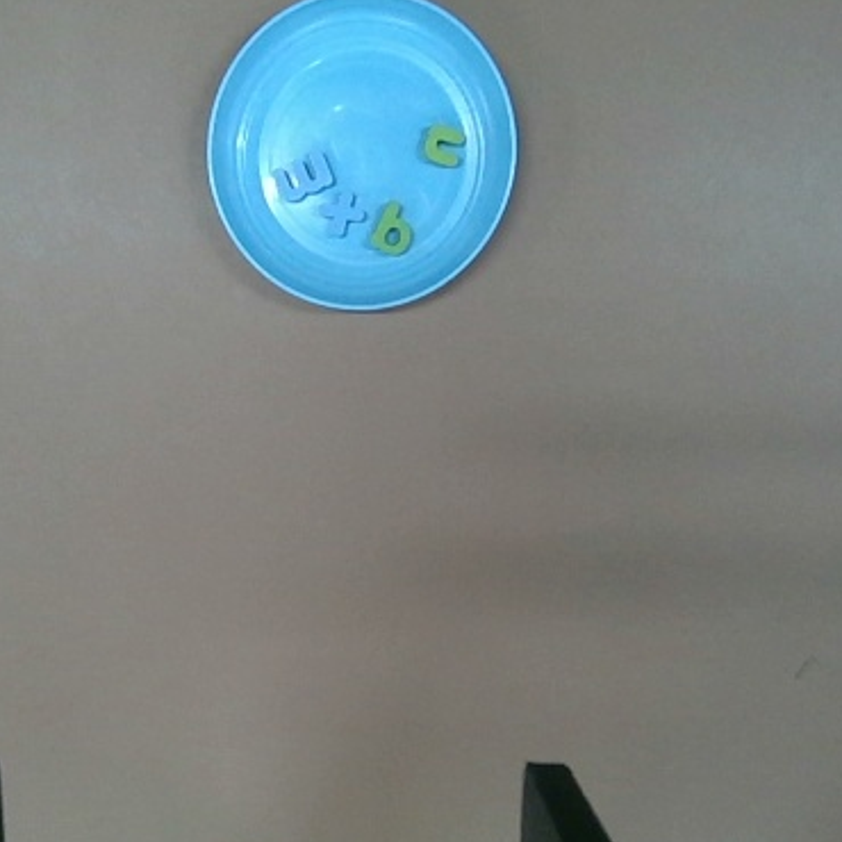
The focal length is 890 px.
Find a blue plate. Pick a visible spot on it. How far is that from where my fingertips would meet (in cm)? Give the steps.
Where the fingertips would meet: at (261, 812), depth ≈ 16.4 cm
Blue plate: at (362, 126), depth ≈ 58.3 cm
Ahead = object depth - fingertip depth = 58.3 - 16.4 = 41.9 cm
Right of the fingertips ≈ 4.1 cm
Down from the fingertips ≈ -29.6 cm
Distance = √(ahead² + right² + down²) = √(41.9² + 4.1² + (-29.6)²) = 51.5 cm
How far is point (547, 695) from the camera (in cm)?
66.3
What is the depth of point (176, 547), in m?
0.649
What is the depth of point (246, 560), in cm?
64.9
